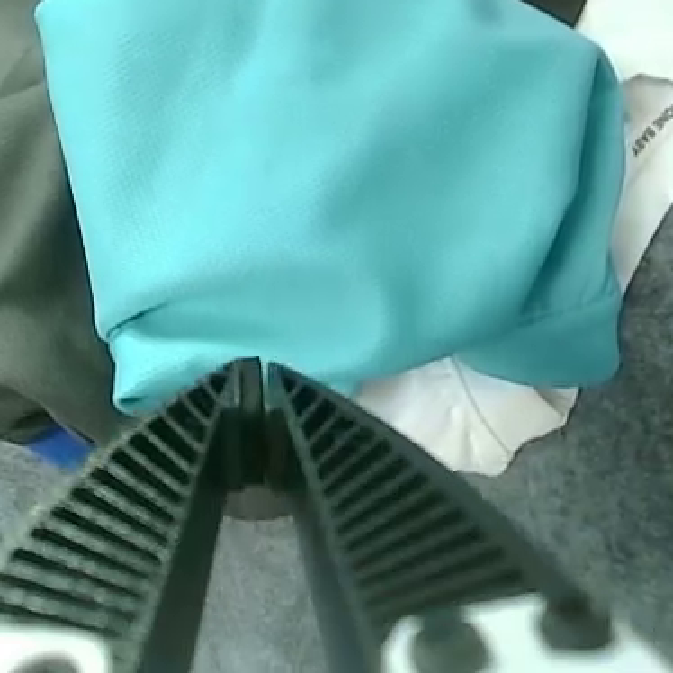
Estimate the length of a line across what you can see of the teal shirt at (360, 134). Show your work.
Real size ≈ 15.6 cm
Opposite edges: (65, 153), (621, 118)
Size in pixels = √((621 − 65)² + (153 − 118)²) = 557 px
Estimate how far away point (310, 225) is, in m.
0.196
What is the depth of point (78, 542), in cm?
9.1
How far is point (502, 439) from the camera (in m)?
0.258
